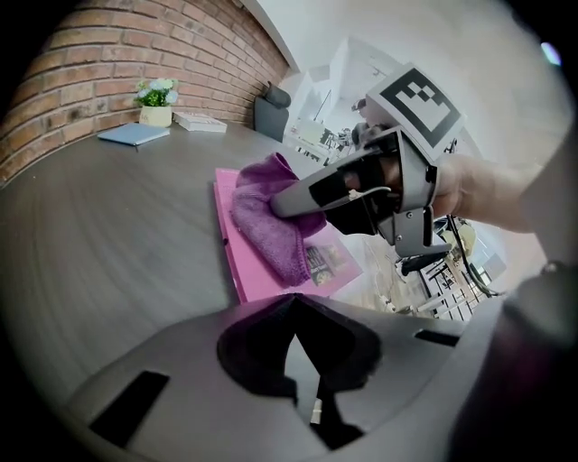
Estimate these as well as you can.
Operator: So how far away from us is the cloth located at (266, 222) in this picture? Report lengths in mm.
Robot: about 136 mm
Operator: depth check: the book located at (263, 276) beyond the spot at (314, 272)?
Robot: no
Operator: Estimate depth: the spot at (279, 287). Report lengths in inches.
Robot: about 4.4 in
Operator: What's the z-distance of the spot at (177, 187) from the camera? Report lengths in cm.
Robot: about 17.8 cm
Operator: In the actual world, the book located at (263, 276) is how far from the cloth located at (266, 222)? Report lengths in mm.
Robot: about 53 mm
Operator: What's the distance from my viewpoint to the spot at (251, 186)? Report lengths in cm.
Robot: about 14.2 cm
